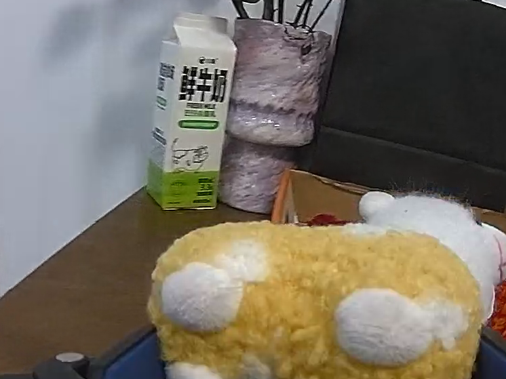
What's your best estimate of how long the milk carton is (millimetres)? Say it as you would aloud.
Two hundred thirty-five millimetres
Out of the milk carton and the white-and-yellow plush toy, which is closer in?
The white-and-yellow plush toy
Please give distance of the cardboard box near (305,195) from the white-and-yellow plush toy near (361,321). (Unit: millimetres) Say it as you would aloud.
Five hundred millimetres
